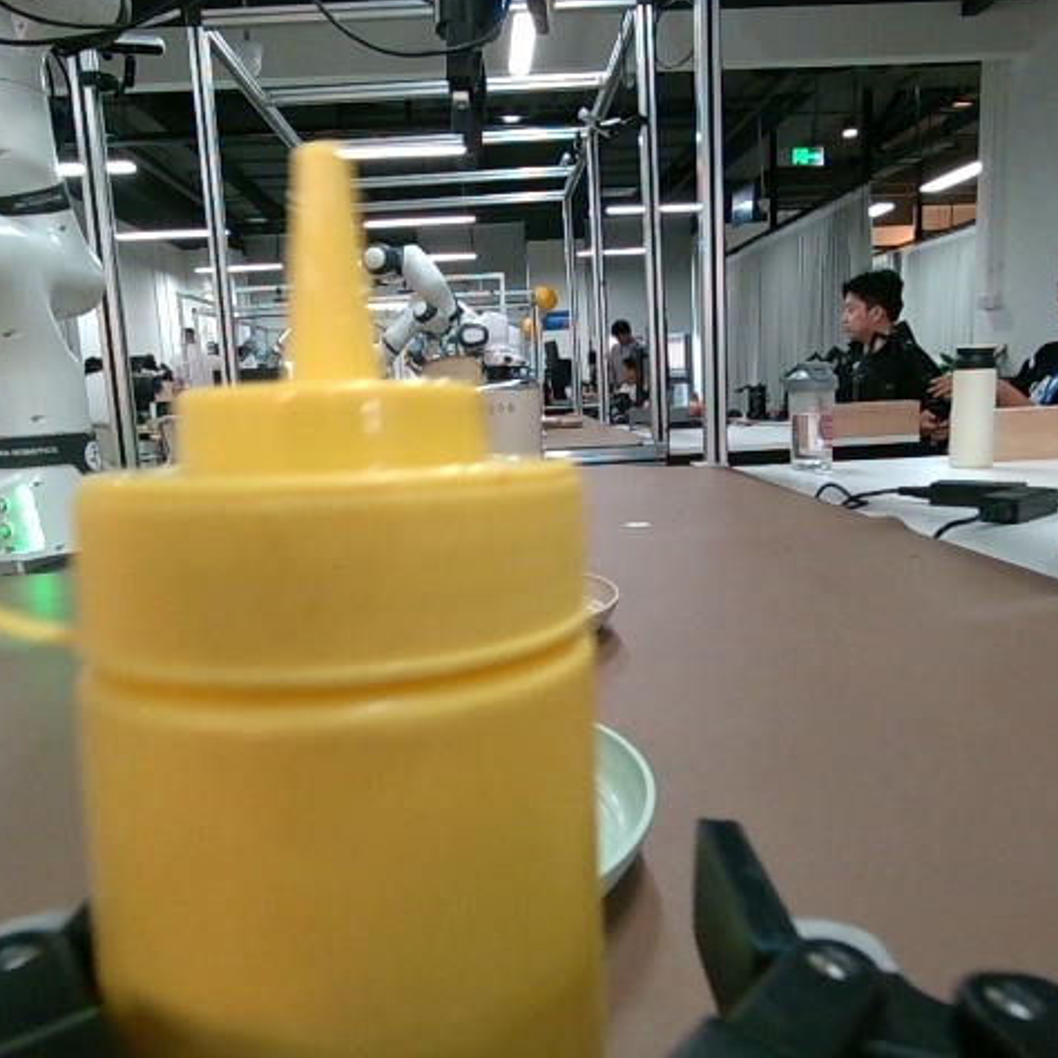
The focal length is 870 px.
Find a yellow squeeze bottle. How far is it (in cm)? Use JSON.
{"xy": [340, 733], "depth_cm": 8.7}
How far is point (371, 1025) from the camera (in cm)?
9.1
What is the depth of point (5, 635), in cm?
62.9
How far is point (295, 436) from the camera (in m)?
0.090
